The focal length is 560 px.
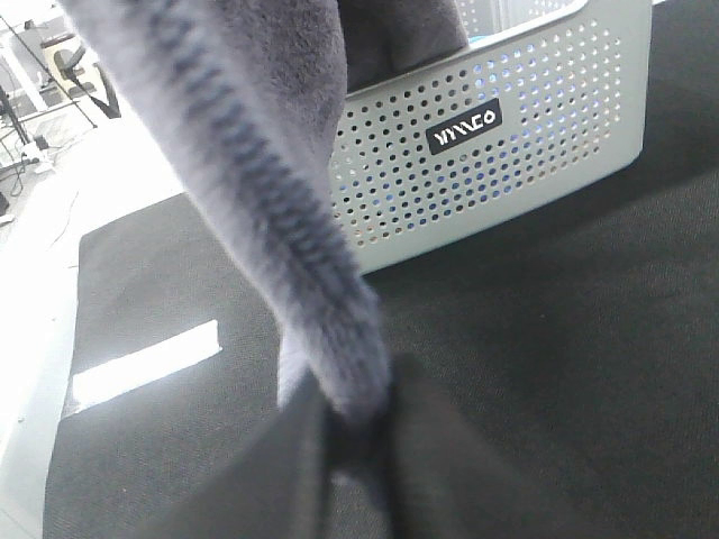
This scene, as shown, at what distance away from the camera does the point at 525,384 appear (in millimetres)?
327

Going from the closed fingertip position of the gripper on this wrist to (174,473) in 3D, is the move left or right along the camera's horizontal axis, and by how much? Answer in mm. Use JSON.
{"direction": "left", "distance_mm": 114}

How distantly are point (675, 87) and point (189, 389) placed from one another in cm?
51.6

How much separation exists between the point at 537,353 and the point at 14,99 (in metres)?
4.054

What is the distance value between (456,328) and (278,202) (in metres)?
0.306

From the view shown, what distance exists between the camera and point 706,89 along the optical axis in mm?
525

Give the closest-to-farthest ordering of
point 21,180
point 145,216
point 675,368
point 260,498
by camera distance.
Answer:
point 260,498 < point 675,368 < point 145,216 < point 21,180

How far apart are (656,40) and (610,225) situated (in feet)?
1.122

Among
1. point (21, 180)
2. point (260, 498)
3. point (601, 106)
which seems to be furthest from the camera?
point (21, 180)

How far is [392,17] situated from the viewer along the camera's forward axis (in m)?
0.318

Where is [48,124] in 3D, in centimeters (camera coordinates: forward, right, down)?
(371.7, -203.5, -82.7)

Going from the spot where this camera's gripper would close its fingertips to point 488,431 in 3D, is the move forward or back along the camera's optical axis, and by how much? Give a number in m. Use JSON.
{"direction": "forward", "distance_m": 0.189}

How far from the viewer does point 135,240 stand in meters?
0.611

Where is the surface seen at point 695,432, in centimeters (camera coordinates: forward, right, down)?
(27.7, 16.4, 8.9)

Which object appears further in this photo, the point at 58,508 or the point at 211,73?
the point at 58,508

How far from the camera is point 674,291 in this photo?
0.350 meters

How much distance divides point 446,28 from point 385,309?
19.4 cm

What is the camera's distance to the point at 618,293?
0.362 meters

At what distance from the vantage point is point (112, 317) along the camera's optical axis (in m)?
0.505

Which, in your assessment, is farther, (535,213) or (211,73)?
(535,213)

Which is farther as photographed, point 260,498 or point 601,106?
point 601,106

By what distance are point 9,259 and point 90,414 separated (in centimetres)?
236.4

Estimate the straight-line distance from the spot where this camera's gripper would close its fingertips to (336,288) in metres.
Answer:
0.039

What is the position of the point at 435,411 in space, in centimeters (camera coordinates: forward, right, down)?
(9.1, 1.2, 2.6)

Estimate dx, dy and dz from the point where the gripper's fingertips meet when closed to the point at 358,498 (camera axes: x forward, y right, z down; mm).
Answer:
(180, -1, 100)

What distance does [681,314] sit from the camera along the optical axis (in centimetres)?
33.6

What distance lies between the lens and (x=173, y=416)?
1.273 ft
